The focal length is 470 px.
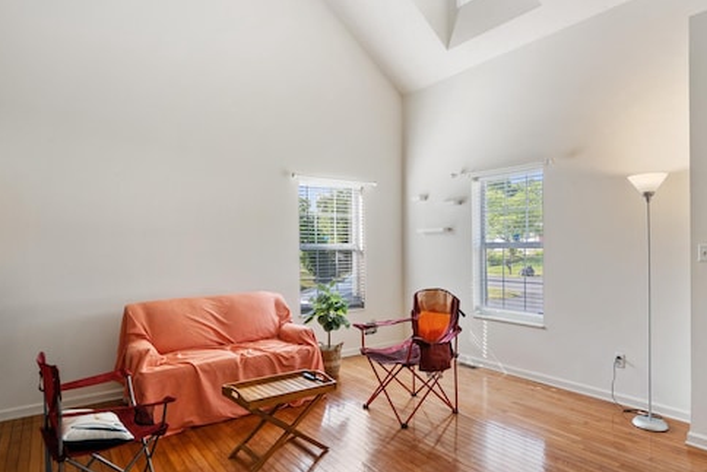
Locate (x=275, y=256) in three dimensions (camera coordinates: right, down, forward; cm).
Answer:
(-80, 21, 498)

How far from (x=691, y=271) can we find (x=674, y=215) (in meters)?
0.55

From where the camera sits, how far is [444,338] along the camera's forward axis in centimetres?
342

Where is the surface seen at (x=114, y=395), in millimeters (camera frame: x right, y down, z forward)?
(-2044, 1374, 4209)

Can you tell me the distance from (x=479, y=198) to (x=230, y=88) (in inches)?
110

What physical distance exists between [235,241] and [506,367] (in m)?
2.97

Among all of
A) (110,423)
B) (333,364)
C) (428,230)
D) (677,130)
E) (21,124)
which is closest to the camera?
(110,423)

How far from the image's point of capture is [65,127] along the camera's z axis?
4.01 metres

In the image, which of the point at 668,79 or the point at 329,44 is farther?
the point at 329,44

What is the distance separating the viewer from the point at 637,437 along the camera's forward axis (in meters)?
3.00

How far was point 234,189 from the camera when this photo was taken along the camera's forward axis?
15.6 ft

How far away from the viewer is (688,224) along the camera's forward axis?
318 cm

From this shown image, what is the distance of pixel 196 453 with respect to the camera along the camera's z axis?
3072mm

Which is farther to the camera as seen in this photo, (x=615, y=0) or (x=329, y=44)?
(x=329, y=44)

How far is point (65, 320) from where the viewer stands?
13.1 ft

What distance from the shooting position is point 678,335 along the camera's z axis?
3.25 m

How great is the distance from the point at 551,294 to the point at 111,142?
410 centimetres

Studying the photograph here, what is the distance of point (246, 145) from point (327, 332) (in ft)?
6.85

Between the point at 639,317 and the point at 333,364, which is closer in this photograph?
the point at 639,317

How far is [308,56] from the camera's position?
5199mm

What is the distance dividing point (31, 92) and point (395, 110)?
11.9 feet

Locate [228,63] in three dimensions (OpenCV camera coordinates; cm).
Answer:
(-122, -171, 473)

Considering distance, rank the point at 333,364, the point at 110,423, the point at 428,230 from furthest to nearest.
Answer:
the point at 428,230
the point at 333,364
the point at 110,423
